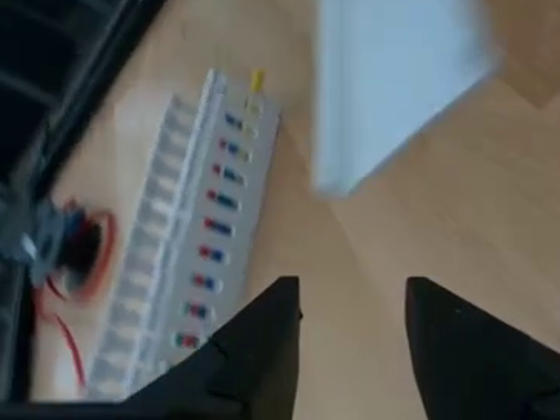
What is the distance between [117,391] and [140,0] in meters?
0.436

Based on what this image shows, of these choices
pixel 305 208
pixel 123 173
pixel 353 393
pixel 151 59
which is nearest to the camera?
pixel 353 393

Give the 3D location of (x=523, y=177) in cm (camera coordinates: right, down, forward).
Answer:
(8.0, -1.1, 15.8)

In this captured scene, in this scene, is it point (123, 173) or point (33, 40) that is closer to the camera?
point (123, 173)

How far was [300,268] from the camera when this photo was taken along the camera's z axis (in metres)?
0.227

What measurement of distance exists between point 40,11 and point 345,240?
348.7 cm

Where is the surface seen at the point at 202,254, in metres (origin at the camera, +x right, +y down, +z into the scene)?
(-0.038, 0.022, 0.250)

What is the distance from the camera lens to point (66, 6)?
3.154 metres

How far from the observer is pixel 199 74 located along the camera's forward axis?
404 mm

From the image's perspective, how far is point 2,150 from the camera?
11.303 feet

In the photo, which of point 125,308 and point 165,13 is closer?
point 125,308

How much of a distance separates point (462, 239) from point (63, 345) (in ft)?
1.211

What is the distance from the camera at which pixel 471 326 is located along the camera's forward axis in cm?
7.7

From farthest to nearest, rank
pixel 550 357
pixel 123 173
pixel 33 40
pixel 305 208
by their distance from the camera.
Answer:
1. pixel 33 40
2. pixel 123 173
3. pixel 305 208
4. pixel 550 357

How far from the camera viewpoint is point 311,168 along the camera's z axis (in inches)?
9.72

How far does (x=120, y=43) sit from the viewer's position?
570 millimetres

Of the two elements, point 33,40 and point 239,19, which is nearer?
point 239,19

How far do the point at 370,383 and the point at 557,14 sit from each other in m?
0.147

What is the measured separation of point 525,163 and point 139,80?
1.455 feet

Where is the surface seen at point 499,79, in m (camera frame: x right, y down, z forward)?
(0.081, -0.048, 0.178)

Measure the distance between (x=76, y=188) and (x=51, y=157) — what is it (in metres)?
0.099

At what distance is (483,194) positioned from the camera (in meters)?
0.167

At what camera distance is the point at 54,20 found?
10.453ft
